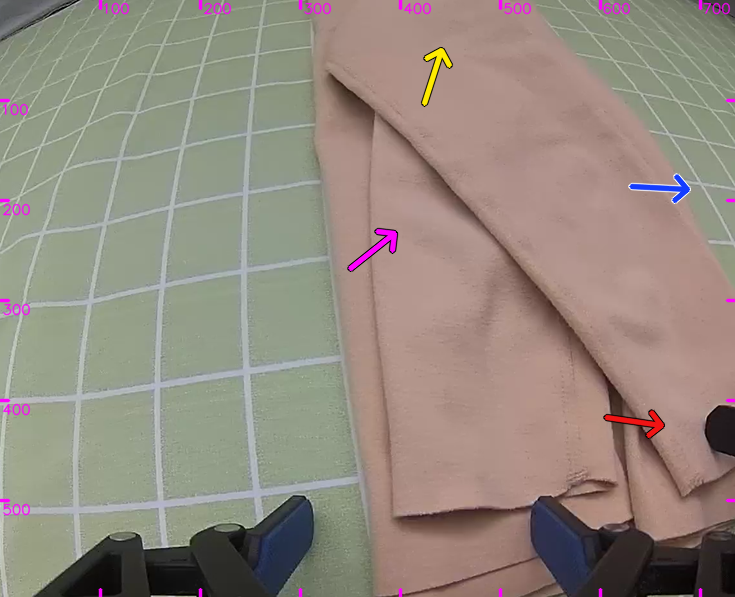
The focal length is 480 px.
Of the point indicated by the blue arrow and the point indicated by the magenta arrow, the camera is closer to the point indicated by the magenta arrow.
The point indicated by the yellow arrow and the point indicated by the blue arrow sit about 16.5 centimetres from each other.
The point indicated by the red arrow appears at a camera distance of 14.9 centimetres.
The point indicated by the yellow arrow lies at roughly 24.8 centimetres from the camera.
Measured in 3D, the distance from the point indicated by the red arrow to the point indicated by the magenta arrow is 12.6 centimetres.
